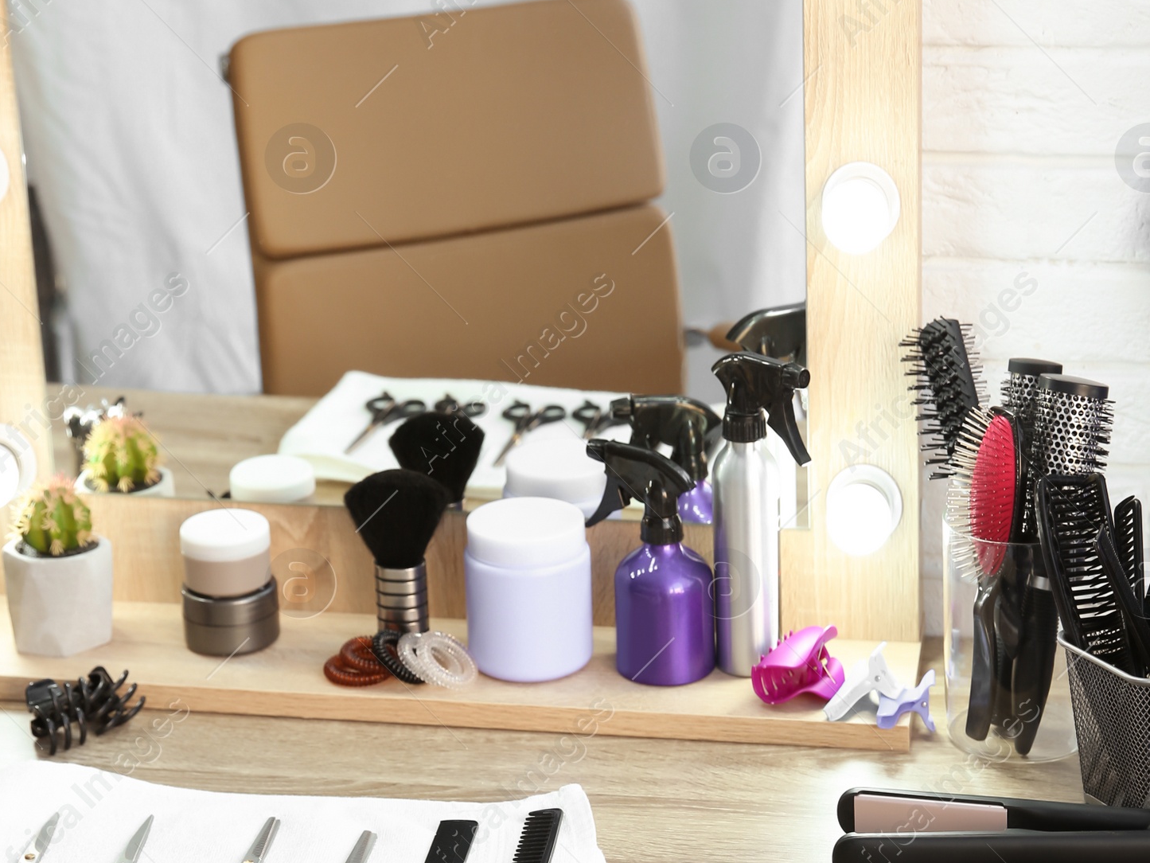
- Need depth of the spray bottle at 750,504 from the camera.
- about 83.6 in
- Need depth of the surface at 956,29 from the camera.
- about 82.5 in
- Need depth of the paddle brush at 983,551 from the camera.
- about 79.7 in
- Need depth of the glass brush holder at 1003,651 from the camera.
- about 80.7 in
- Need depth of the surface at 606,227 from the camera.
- about 85.2 in
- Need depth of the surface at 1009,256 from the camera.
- about 84.6 in
